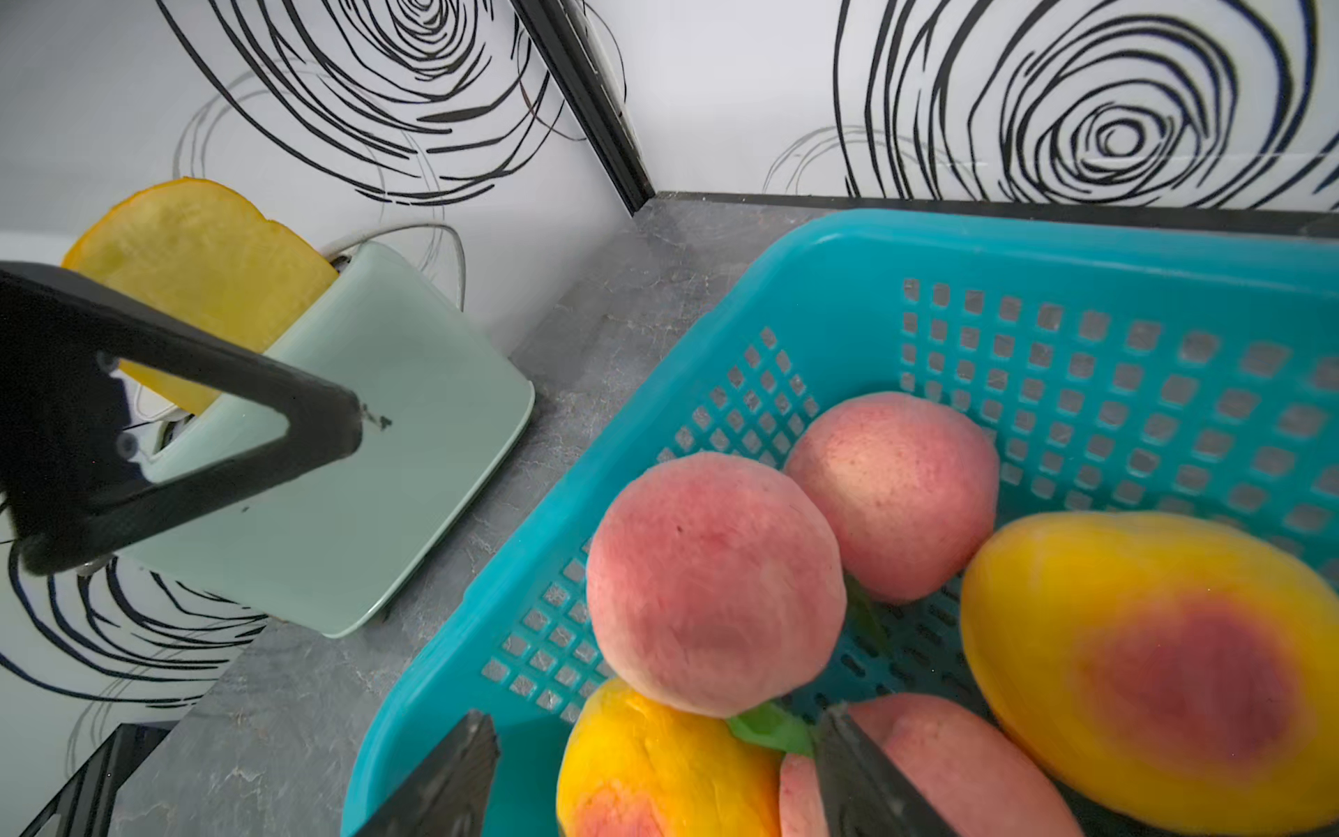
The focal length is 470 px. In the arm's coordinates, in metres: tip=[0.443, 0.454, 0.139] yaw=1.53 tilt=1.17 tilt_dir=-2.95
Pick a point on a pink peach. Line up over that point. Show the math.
Pink peach: pixel (714, 580)
Spot straight below the gripper: (732, 710)
Gap right in the picture: about 0.006 m, ignoring height (the point only appears left of the landing spot because of the viewpoint)
Gap up in the picture: about 0.024 m
Picture right, in the arm's axes = (cos(yaw), sin(yaw)) = (cos(1.53), sin(1.53)) = (0.041, 0.999)
Picture up, in the arm's axes = (-sin(yaw), cos(yaw)) = (-0.999, 0.041)
Move = gap right * picture right + gap up * picture up = 0.006 * (0.041, 0.999) + 0.024 * (-0.999, 0.041) = (-0.024, 0.007) m
Goal = tip + move = (0.443, 0.454) + (-0.024, 0.007) = (0.419, 0.461) m
Length of the move = sqrt((-0.024)^2 + 0.007^2) = 0.025 m
Lined up to begin with (within 0.02 m)? 0.025 >= 0.02, so no
